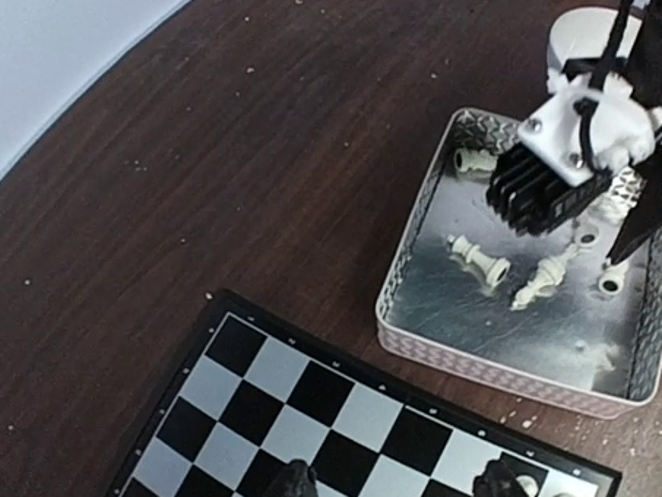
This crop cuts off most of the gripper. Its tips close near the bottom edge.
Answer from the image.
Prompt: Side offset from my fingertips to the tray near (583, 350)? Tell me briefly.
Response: Something like 12.4 centimeters to the right.

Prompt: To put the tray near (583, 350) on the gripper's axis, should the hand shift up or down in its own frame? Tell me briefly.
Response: Shift down.

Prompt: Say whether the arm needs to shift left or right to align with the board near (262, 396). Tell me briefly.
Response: That's left.

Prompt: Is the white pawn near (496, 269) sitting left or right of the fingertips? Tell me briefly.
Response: Pretty sure it's right.

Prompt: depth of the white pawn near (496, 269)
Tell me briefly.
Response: Looks like 31.3 centimeters.

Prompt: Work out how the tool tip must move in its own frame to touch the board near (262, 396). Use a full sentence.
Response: It's 8.0 centimeters to the left, 12.1 centimeters down and 14.9 centimeters forward in the gripper's frame.

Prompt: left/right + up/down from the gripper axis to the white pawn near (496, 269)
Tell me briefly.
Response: You'd move 6.5 centimeters to the right and 6.6 centimeters down.

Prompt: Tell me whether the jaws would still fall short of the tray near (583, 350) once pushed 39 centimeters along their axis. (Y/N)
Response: N

